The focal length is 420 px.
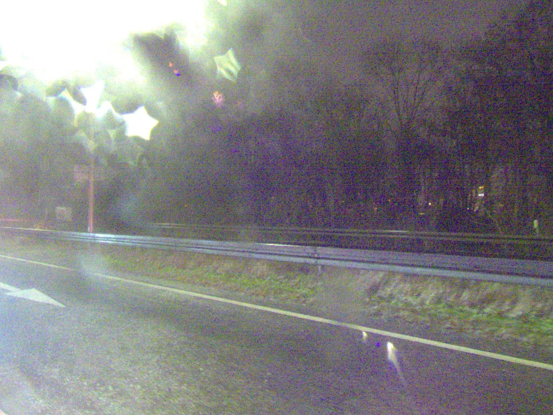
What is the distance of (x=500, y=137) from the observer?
24.0 metres

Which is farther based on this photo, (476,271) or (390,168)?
(390,168)

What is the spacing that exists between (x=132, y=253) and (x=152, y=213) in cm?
2449

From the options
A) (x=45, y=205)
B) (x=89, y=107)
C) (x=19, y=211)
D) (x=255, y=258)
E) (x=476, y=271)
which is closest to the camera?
(x=476, y=271)

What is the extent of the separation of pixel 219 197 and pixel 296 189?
113 feet

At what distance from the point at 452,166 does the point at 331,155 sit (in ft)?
70.3

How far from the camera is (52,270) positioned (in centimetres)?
983

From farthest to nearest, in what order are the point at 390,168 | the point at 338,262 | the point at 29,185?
the point at 29,185
the point at 390,168
the point at 338,262

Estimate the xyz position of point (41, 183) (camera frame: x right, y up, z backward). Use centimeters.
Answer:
(-2531, 251, -4470)

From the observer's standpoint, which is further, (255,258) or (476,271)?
(255,258)

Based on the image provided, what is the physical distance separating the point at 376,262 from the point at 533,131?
2303 cm

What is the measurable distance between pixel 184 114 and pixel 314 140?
1775cm

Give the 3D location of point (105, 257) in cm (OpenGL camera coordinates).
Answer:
(-475, -135, -1155)

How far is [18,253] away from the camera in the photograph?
1383 cm

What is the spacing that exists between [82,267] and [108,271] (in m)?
1.05

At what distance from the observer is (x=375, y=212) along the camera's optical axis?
21.7 m

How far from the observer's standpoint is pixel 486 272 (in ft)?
17.8

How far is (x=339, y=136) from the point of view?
23.7 meters

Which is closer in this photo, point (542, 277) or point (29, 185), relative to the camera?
point (542, 277)

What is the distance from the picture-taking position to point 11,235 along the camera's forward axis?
54.7ft

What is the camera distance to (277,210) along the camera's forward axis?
27.5m

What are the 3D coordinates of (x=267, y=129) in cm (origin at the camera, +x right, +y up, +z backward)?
(-82, 707, -3913)

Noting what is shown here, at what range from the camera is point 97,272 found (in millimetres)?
9221
